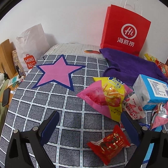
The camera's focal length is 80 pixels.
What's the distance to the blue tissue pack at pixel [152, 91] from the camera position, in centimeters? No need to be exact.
Roughly 14 cm.
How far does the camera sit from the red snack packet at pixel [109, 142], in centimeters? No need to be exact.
Approximately 10 cm.
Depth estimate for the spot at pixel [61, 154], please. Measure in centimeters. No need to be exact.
It's about 9 cm away.
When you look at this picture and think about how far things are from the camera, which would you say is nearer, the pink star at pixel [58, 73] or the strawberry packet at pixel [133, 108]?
the strawberry packet
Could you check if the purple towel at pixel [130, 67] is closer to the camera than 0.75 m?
yes
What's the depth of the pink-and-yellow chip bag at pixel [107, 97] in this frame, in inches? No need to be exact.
The pink-and-yellow chip bag at pixel [107, 97] sits about 6 in away.
